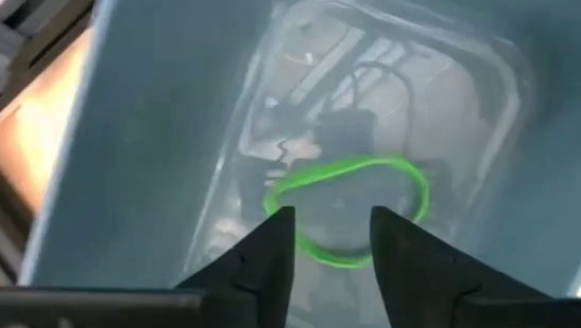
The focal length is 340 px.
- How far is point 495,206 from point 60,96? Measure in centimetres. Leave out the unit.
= 20.3
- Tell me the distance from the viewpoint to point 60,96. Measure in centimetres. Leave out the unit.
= 16.4
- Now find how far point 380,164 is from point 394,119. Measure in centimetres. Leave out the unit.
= 2.0
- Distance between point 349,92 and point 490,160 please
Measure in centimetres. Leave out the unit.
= 6.5
